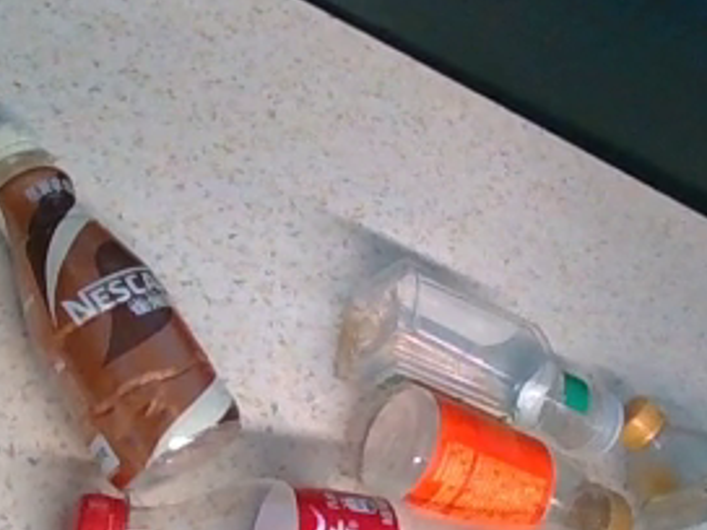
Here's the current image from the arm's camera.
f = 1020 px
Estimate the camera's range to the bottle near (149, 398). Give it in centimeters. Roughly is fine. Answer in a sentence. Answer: Looking through the camera, the bottle near (149, 398) is about 38 cm away.
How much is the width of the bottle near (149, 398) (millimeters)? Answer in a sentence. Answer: Width-wise, the bottle near (149, 398) comes in at 50 mm.
